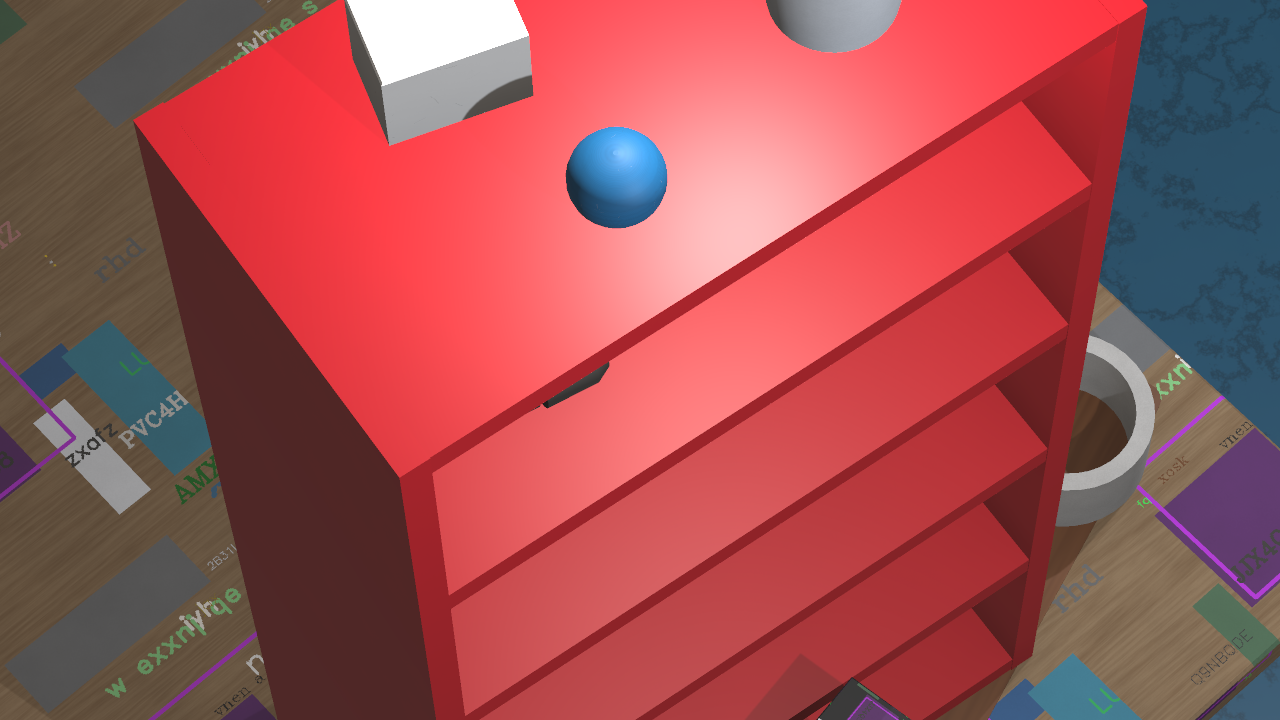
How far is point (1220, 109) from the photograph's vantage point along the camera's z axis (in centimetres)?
326.0

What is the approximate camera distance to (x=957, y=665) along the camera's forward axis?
234.0 cm

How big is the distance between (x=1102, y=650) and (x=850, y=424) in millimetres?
449

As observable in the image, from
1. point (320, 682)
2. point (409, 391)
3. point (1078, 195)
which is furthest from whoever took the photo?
point (320, 682)

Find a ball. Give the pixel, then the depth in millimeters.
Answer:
[616, 177], 1669 millimeters

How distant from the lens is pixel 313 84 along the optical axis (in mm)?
1732

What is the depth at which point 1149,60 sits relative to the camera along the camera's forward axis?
10.762 feet

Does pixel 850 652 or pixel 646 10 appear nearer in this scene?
pixel 646 10

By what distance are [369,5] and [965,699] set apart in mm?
783

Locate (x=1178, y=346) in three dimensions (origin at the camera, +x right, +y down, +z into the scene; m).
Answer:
(0.395, -0.010, 3.173)

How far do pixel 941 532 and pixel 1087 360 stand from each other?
20.9cm

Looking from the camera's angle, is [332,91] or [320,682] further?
[320,682]

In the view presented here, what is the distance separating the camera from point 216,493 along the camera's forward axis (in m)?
2.408

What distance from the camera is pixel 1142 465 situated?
2379mm

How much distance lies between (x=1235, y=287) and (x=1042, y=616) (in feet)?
2.875

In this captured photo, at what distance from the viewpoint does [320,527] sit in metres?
1.866

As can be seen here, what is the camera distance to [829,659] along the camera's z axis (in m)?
2.198

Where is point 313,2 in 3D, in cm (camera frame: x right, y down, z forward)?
(-19.2, -21.1, 254.8)
